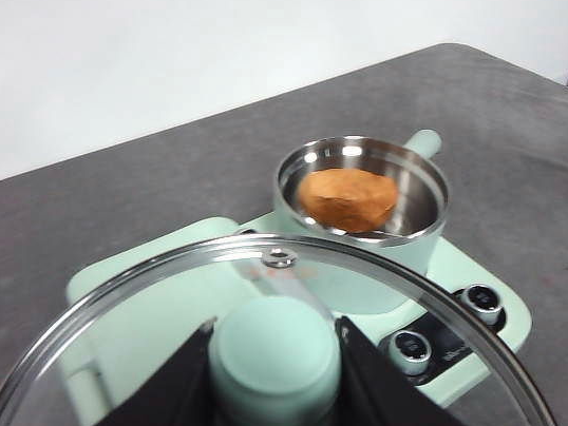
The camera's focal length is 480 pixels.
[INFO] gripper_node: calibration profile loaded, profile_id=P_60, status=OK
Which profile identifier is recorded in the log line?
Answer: P_60
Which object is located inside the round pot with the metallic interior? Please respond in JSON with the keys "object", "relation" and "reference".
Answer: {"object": "orange lump", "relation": "in", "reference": "pot"}
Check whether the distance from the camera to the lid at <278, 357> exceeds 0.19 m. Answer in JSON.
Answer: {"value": false}
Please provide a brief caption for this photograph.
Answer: Toy-like stove viewed past a transparent lid
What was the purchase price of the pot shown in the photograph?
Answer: The price of the pot cannot be determined from the photograph.
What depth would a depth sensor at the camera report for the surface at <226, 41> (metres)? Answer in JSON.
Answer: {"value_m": 0.752}
